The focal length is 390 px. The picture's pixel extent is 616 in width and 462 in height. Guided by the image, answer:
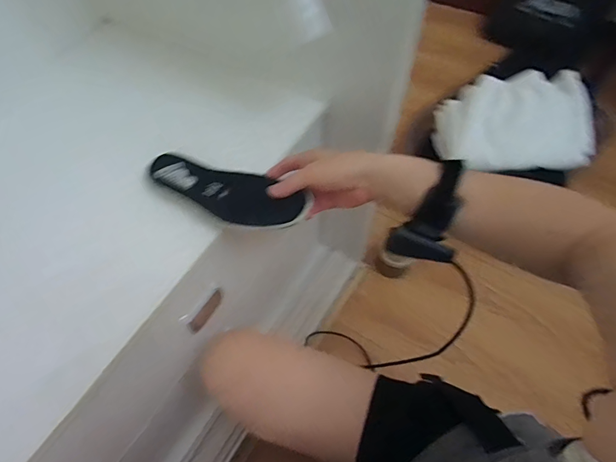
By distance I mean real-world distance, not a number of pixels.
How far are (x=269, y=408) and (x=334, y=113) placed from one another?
0.421 meters

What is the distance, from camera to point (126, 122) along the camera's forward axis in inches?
22.80

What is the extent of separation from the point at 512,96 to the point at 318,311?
2.303 ft

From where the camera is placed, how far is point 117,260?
0.547m

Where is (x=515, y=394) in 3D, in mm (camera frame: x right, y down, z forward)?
(454, 363, 928)

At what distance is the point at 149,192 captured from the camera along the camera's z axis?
0.591 meters

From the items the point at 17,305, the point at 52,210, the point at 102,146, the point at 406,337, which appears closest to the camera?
the point at 17,305

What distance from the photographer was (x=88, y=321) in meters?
0.499

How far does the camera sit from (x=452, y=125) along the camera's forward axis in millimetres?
1066

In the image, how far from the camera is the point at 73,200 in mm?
531

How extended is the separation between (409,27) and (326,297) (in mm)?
596

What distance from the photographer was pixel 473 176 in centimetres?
41.9

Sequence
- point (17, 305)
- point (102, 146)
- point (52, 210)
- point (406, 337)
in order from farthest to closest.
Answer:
point (406, 337) → point (102, 146) → point (52, 210) → point (17, 305)

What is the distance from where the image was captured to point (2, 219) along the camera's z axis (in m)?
0.462

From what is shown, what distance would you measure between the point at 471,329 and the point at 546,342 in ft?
0.511

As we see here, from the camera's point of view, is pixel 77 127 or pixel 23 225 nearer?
pixel 23 225

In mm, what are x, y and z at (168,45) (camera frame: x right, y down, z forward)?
(-211, -279, 574)

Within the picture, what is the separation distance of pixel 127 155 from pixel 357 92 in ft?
1.159

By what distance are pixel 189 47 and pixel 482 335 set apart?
2.889 ft

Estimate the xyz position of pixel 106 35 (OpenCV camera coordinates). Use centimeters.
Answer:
(-29.7, -28.7, 55.2)

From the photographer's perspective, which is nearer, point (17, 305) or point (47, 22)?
point (17, 305)

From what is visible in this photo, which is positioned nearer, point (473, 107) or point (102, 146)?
point (102, 146)

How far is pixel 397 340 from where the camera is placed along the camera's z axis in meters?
0.982
